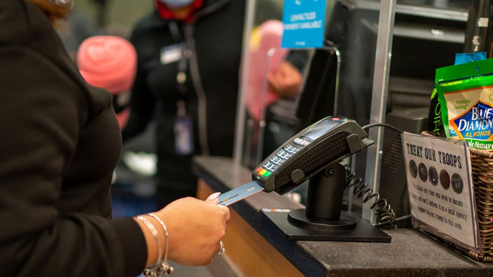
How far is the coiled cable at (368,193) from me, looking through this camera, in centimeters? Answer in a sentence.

I'd estimate 155 centimeters.

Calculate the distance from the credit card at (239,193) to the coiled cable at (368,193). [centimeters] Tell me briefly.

Looks like 26 centimeters.

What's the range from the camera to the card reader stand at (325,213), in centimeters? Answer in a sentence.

The camera is 149 centimeters from the card reader stand at (325,213).

